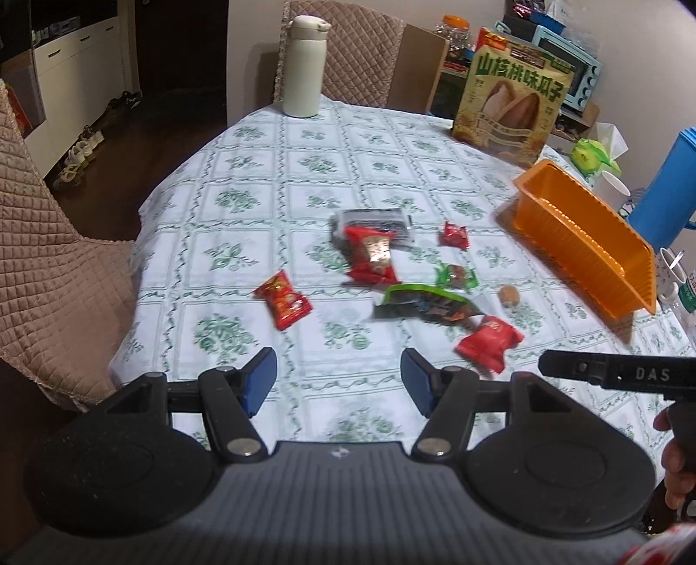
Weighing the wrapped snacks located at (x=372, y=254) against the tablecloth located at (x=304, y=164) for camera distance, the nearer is the wrapped snacks.
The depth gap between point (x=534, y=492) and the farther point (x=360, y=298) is 25.8 cm.
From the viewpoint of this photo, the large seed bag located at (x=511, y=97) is 46.6 cm away.
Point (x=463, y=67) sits 96.8 cm from the camera.
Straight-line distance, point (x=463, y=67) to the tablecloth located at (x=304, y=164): 97.0 cm.
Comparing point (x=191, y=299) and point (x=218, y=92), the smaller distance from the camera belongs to point (x=191, y=299).
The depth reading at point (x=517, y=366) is 27.3 cm.
